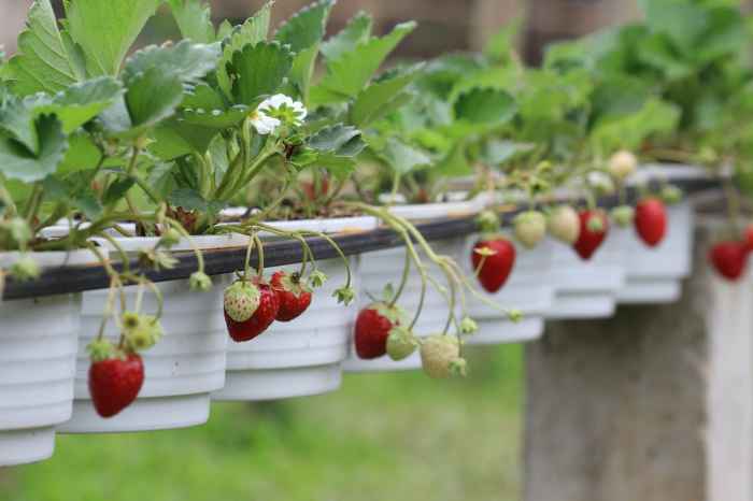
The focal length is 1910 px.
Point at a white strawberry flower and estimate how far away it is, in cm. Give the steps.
Location: (284, 110)
Edge pixels: (259, 104), (306, 116)
Span in pixels = √((306 − 259)² + (116 − 104)²) = 49 px
Physical span ≈ 2.5 cm
Depth = focal length × physical span ÷ span in pixels = 1910 × 2.5 ÷ 49 = 97.4 cm
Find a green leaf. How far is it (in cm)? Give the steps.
Location: (357, 67)
Edge pixels: (313, 102), (414, 23)
Span in pixels = √((414 − 313)² + (102 − 23)²) = 128 px
Physical span ≈ 7.8 cm
Depth = focal length × physical span ÷ span in pixels = 1910 × 7.8 ÷ 128 = 116.4 cm
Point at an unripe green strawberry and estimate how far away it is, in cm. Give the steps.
Location: (441, 356)
Edge pixels: (430, 335), (450, 375)
Span in pixels = √((450 − 430)² + (375 − 335)²) = 45 px
Physical span ≈ 2.6 cm
Depth = focal length × physical span ÷ span in pixels = 1910 × 2.6 ÷ 45 = 110.4 cm
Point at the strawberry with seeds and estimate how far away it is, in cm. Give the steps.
Location: (113, 377)
Edge pixels: (109, 341), (114, 415)
Span in pixels = √((114 − 109)² + (415 − 341)²) = 74 px
Physical span ≈ 3.6 cm
Depth = focal length × physical span ÷ span in pixels = 1910 × 3.6 ÷ 74 = 92.9 cm
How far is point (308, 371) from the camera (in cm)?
114.4
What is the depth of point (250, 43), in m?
0.979
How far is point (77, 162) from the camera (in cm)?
93.7
